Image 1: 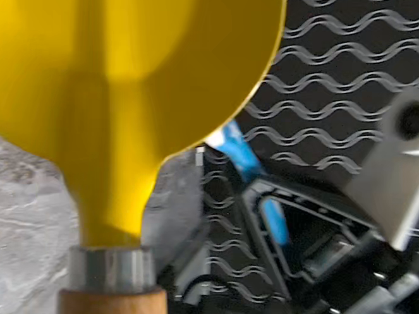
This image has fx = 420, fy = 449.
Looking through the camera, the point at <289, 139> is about 79 cm away.
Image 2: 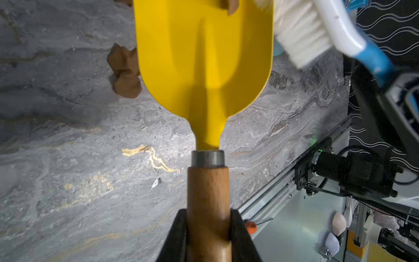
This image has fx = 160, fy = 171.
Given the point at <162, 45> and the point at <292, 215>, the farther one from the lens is the point at <292, 215>.
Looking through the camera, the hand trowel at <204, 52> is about 9 cm away.
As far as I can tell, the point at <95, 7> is 14 cm from the camera.
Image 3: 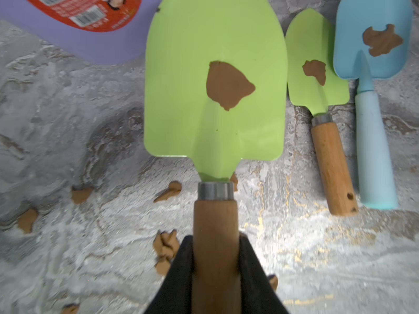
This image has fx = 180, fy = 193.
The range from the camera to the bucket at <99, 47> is 16 cm.
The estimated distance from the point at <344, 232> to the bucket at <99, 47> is 29 cm.
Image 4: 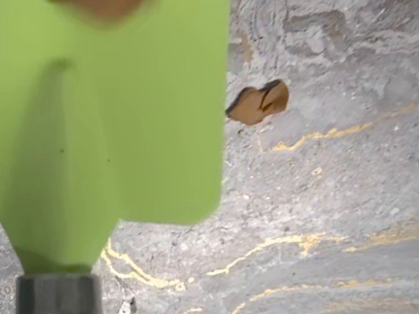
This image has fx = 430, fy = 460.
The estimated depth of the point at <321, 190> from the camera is 23 cm.
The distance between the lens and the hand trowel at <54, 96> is 9 cm.
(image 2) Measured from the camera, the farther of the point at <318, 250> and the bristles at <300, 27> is the point at <318, 250>.
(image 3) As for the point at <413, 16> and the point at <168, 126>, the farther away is the point at <413, 16>.
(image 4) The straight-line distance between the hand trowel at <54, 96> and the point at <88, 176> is 2 cm.
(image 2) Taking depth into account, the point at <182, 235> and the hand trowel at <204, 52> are 8 cm apart.
